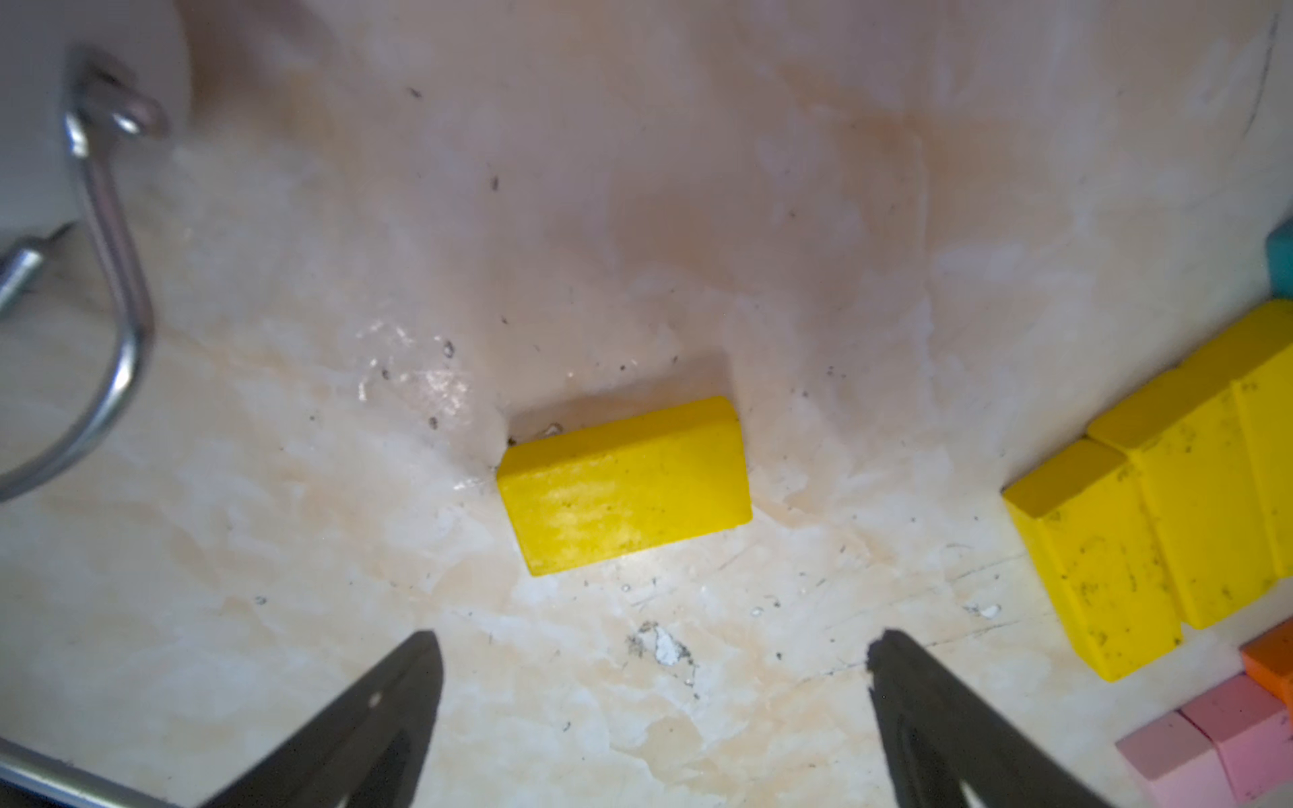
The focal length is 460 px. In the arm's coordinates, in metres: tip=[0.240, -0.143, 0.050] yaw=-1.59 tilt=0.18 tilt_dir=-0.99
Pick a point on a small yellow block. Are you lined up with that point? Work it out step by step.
Small yellow block: pixel (1174, 427)
Spot straight below the gripper: (638, 564)
Offset right in the picture ~ 0.150 m
Offset up in the picture ~ 0.028 m
Picture right, in the arm's axes = (cos(yaw), sin(yaw)) = (cos(-1.59), sin(-1.59)) = (-0.019, -1.000)
Picture up, in the arm's axes = (-sin(yaw), cos(yaw)) = (1.000, -0.019)
Move = offset right * picture right + offset up * picture up = 0.150 * (-0.019, -1.000) + 0.028 * (1.000, -0.019) = (0.025, -0.151) m
Goal = tip + move = (0.240, -0.143) + (0.025, -0.151) = (0.265, -0.294) m
Distance to move = sqrt(0.025**2 + (-0.151)**2) = 0.153 m
Lined up (within 0.02 m)? 0.153 >= 0.02, so no
